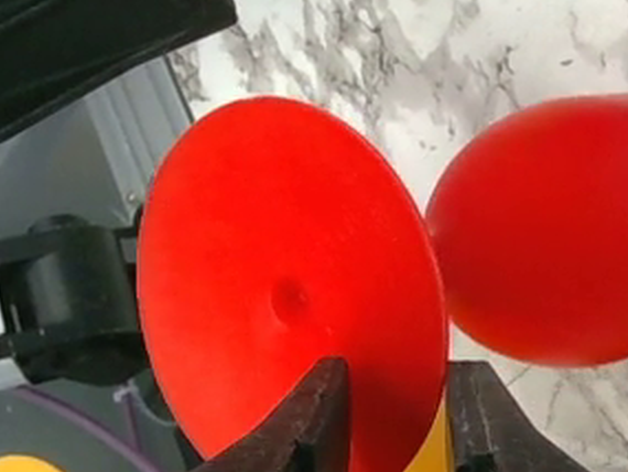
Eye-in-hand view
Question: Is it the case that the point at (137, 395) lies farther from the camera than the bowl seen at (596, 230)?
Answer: yes

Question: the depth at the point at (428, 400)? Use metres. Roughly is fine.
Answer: Somewhere near 0.14 m.

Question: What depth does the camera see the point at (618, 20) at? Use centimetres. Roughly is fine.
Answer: Approximately 40 cm.

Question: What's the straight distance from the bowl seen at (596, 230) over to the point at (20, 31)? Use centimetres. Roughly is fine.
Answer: Just about 14 cm.

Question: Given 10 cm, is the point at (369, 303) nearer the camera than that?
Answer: no

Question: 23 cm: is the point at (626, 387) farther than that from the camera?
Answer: yes

